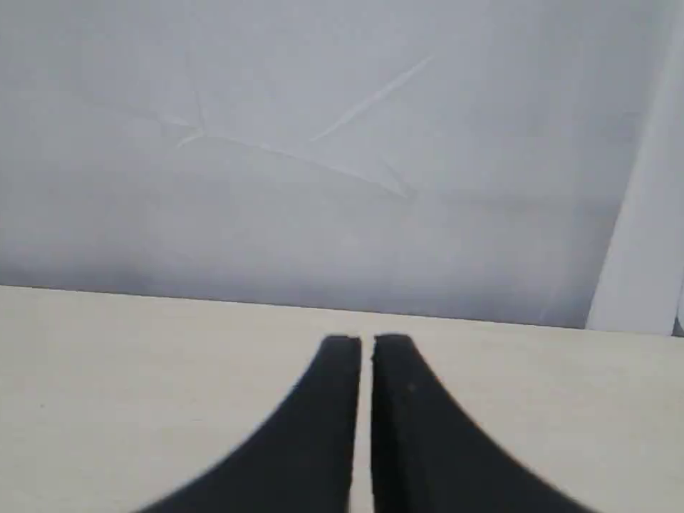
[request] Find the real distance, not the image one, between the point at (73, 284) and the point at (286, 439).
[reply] The real-world distance between the point at (73, 284) and the point at (286, 439) is approximately 74 centimeters.
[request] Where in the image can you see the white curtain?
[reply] (255, 143)
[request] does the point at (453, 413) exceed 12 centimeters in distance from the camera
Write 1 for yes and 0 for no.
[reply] 0
